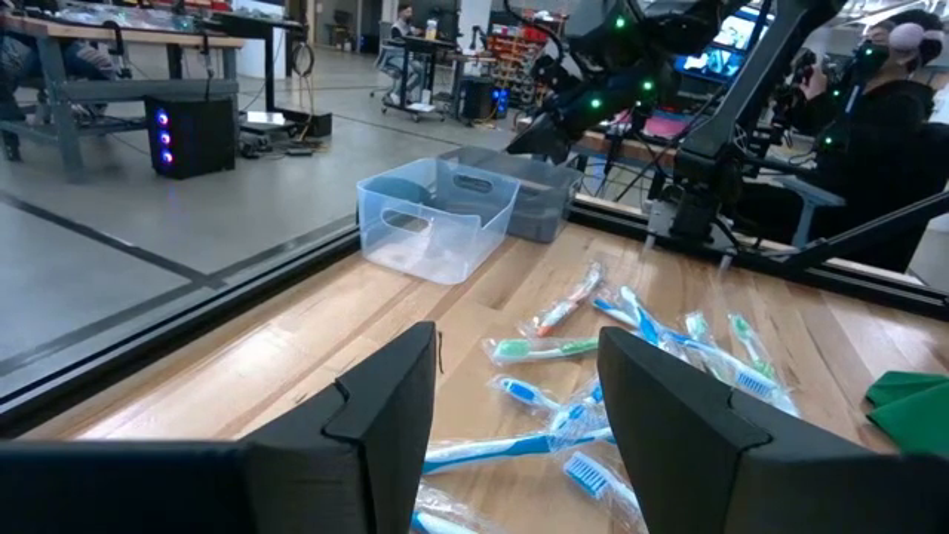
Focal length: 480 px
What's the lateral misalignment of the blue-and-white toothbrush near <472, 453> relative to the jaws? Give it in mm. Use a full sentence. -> Lining my fingers up with the blue-and-white toothbrush near <472, 453> takes a sideways move of 14 mm to the left.
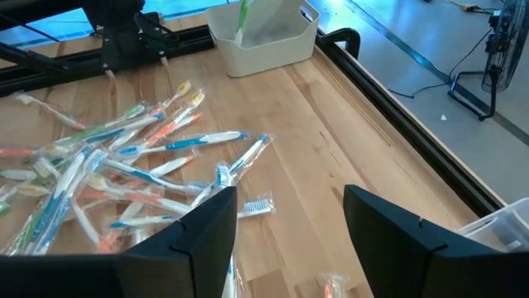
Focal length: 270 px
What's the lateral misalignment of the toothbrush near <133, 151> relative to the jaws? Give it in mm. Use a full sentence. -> Lining my fingers up with the toothbrush near <133, 151> takes a sideways move of 198 mm to the left.
